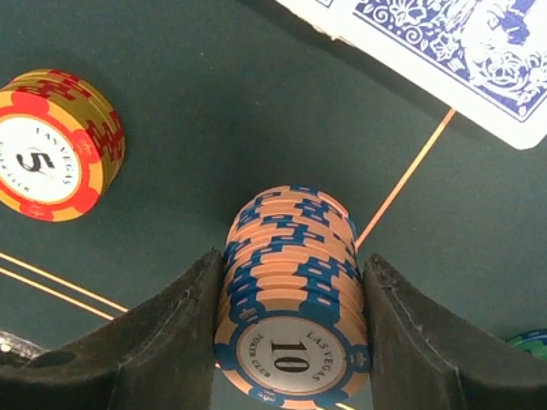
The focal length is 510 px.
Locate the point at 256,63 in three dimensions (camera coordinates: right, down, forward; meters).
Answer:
(-0.005, -0.039, 0.140)

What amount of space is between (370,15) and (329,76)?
2.9 centimetres

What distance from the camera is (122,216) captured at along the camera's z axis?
0.576ft

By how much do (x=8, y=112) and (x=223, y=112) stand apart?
0.057 metres

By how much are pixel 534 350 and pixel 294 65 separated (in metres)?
0.122

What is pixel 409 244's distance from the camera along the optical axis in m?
0.163

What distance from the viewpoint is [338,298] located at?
123 mm

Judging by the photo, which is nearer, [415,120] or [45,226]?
[415,120]

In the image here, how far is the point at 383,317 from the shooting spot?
115 mm

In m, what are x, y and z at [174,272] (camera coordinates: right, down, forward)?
(-0.035, 0.024, 0.185)

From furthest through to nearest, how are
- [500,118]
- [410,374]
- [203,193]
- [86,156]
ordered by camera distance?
[203,193] > [86,156] > [500,118] > [410,374]

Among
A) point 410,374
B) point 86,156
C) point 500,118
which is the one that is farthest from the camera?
point 86,156

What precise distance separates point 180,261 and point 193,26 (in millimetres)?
81

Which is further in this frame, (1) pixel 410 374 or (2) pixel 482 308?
(2) pixel 482 308

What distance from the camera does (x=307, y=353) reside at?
4.99 inches

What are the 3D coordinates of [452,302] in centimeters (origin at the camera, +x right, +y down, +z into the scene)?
(6.1, 3.3, 17.2)

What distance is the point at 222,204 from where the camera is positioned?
6.54 inches

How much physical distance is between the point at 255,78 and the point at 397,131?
4.3cm

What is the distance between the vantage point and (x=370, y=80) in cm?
13.7

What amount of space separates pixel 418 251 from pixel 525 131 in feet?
0.184

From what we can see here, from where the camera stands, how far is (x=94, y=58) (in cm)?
14.7

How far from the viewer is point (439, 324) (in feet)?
0.302
